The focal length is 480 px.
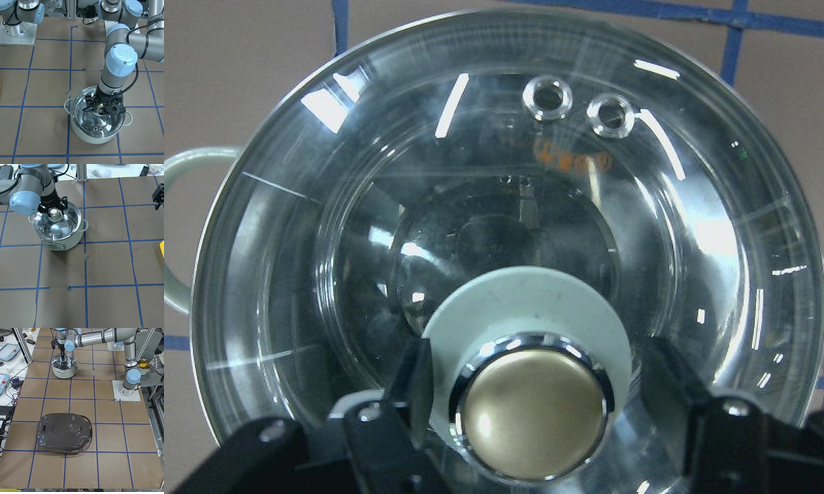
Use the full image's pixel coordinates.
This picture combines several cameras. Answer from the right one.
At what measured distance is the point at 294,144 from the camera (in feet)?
0.58

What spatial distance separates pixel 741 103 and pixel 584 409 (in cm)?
11.7

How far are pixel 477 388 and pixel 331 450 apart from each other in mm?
37

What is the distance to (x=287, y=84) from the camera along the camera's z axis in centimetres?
29.0

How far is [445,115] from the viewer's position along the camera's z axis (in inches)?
7.78

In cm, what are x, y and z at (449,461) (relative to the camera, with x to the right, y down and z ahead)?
(-2.3, 9.3, 20.7)

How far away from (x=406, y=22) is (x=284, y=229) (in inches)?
6.35

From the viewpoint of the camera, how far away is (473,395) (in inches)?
4.82

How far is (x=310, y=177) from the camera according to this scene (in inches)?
7.35

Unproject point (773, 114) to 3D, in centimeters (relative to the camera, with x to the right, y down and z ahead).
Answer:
(17.2, -8.4, 30.5)

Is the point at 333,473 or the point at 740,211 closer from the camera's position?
the point at 333,473

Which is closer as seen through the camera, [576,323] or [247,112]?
[576,323]

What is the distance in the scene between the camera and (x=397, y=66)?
0.17 metres

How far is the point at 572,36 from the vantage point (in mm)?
168

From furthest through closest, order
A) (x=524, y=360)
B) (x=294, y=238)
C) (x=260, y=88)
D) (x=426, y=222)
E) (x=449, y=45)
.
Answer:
(x=260, y=88) > (x=426, y=222) > (x=294, y=238) > (x=449, y=45) > (x=524, y=360)

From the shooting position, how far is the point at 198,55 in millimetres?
284

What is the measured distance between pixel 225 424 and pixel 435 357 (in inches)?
3.78
